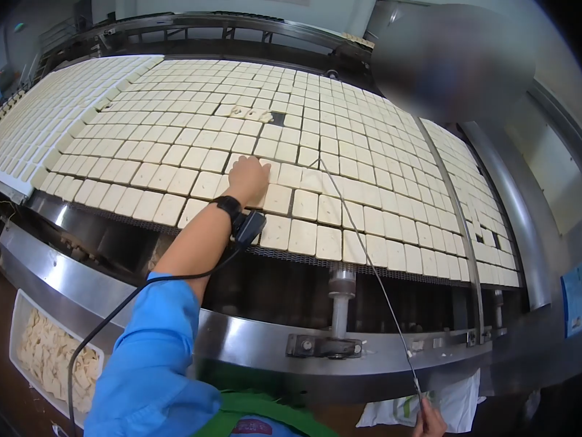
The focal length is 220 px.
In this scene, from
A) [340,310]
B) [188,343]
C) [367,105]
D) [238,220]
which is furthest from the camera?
[367,105]

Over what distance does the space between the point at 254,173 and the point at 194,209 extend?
0.526 feet

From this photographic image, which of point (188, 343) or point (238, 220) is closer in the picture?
point (188, 343)

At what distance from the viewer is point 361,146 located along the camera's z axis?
0.72 metres

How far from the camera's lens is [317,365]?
0.50 meters

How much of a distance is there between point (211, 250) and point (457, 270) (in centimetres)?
69.0

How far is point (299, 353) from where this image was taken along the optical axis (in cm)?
41.2

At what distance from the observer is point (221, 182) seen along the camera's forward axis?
52.0cm

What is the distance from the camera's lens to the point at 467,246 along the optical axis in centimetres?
58.4

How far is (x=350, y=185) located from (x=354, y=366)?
0.51 metres

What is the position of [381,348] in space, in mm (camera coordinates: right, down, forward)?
(281, 386, 553)

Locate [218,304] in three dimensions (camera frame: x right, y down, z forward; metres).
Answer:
(-0.479, 0.572, 1.350)

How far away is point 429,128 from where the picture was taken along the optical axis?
1.06m

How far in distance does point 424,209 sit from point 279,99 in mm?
664

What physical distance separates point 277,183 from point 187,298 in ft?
1.23

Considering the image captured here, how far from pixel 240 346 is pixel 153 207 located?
1.326ft

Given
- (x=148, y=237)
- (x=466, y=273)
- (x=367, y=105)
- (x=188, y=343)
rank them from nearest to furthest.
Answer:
(x=188, y=343)
(x=466, y=273)
(x=148, y=237)
(x=367, y=105)

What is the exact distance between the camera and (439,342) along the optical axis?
0.53 m

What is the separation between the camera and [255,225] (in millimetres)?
381

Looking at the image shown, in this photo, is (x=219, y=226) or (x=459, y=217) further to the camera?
(x=459, y=217)

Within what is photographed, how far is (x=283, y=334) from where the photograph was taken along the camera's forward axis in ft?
1.69

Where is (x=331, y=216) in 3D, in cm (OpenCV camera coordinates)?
(9.6, -0.5, 52.9)

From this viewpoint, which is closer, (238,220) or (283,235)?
(238,220)
